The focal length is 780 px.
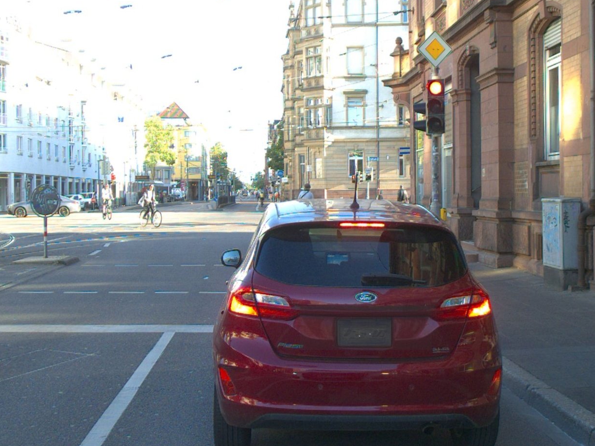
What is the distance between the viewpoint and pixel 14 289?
12492 mm

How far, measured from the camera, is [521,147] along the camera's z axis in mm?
14198

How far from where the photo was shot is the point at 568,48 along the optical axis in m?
11.9

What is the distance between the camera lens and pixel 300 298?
4.17m

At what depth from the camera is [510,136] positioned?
1444cm

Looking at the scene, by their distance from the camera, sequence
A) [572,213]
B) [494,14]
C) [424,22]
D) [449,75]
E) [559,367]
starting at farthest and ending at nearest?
[424,22]
[449,75]
[494,14]
[572,213]
[559,367]

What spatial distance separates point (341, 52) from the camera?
62.3 m

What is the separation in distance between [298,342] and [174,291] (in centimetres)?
840

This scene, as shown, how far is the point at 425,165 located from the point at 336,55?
43.2 meters

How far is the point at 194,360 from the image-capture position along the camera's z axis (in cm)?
729

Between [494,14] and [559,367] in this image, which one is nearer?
[559,367]

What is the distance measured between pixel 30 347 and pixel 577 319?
19.4ft

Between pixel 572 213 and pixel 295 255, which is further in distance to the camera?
pixel 572 213

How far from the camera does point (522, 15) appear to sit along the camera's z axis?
13.9m

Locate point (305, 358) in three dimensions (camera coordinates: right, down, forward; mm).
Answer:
(45, 685, 4187)

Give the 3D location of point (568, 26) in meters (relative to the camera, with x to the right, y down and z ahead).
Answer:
(4.17, -2.89, 11.91)

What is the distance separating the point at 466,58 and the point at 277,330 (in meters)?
13.8

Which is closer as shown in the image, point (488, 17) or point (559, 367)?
point (559, 367)

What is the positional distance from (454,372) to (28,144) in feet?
244

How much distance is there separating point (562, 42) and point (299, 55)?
191 feet

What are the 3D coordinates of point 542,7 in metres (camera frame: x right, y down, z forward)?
(4.10, -3.44, 12.94)

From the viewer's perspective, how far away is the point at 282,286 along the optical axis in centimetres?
429

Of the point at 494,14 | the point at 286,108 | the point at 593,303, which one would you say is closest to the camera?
the point at 593,303
